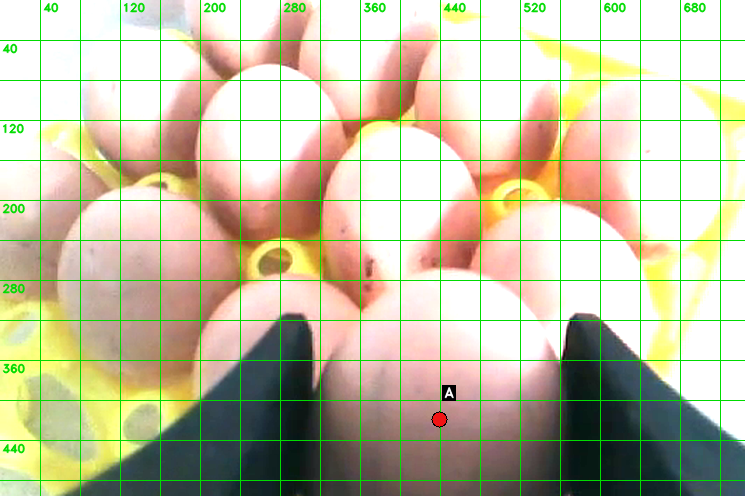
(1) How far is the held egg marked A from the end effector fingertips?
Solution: 2.9 centimetres
